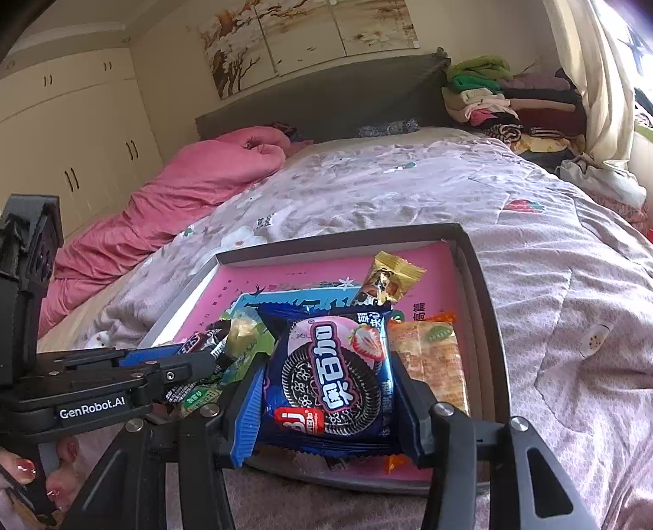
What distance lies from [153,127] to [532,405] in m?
3.395

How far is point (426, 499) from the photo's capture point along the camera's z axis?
0.269 ft

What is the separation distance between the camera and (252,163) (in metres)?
0.848

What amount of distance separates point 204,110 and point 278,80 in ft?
2.655

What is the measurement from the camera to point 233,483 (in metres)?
0.114

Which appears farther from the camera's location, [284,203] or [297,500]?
[284,203]

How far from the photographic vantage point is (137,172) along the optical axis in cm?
210.3

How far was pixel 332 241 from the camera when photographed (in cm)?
29.1

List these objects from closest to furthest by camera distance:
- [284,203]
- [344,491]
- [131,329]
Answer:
[344,491] < [131,329] < [284,203]

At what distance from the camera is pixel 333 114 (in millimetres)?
1773

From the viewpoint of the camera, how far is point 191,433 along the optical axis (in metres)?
0.059

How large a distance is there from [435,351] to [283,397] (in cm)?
9.0

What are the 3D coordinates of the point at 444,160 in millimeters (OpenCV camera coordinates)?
(313, -287, 628)

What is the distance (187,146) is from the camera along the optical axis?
0.731 meters

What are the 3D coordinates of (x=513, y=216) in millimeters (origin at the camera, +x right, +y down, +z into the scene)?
(247, -71, 288)

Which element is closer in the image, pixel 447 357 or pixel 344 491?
pixel 344 491

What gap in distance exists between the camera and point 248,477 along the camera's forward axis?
0.381 ft

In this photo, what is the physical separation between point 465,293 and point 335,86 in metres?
2.044

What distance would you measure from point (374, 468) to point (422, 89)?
2089mm

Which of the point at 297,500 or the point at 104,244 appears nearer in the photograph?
the point at 297,500

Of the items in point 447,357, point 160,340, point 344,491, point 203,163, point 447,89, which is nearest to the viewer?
point 344,491

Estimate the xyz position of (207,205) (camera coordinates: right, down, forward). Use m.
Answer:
(-0.372, -0.194, 0.768)

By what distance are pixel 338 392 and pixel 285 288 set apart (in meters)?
0.192
